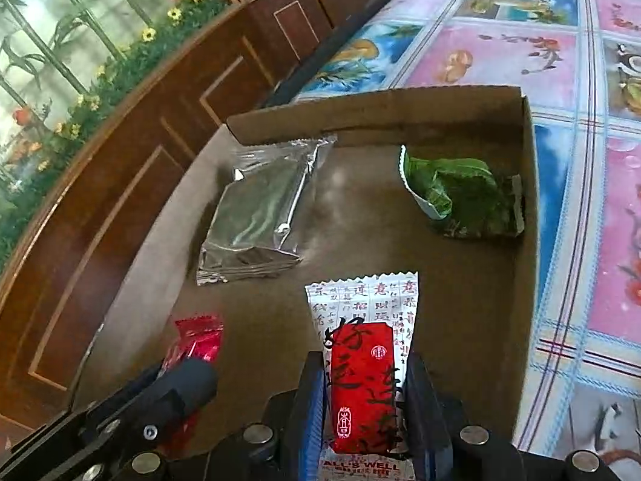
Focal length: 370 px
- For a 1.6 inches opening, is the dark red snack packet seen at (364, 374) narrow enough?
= Yes
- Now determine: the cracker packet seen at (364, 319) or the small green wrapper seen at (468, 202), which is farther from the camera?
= small green wrapper
